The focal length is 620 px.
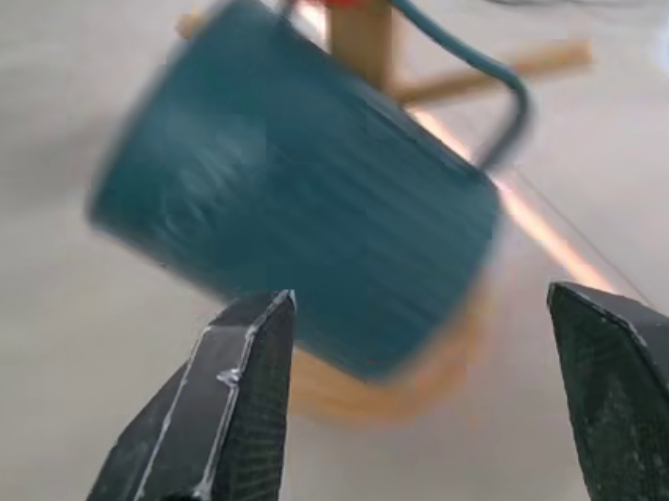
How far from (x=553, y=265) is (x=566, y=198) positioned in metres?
0.053

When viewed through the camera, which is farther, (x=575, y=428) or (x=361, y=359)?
(x=361, y=359)

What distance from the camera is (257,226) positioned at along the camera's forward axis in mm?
163

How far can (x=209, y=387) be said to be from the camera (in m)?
0.070

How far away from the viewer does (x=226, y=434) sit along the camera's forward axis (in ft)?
0.211

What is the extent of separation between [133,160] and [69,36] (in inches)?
13.98

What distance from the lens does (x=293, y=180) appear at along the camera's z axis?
162 mm

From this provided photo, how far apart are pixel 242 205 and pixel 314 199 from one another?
0.019 m

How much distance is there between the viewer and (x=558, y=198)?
357 mm

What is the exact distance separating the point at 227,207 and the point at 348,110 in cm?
4.3

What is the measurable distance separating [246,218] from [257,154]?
17 millimetres

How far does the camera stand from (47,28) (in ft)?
1.500

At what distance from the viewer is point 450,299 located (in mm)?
178

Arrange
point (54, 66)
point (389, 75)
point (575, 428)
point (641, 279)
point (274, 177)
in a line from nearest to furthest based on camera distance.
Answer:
point (575, 428)
point (274, 177)
point (389, 75)
point (641, 279)
point (54, 66)

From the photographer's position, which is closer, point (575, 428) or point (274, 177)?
point (575, 428)

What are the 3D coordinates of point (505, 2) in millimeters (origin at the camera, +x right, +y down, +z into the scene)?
(138, -201, 490)

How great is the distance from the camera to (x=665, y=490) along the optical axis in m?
0.065

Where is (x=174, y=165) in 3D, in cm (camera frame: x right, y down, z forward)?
(-4.0, -2.1, 15.6)

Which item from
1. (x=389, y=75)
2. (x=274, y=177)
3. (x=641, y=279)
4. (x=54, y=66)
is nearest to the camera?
(x=274, y=177)

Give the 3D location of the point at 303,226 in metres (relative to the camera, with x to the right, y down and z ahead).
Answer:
(-0.008, -0.006, 0.165)

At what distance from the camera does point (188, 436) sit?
6.4 cm
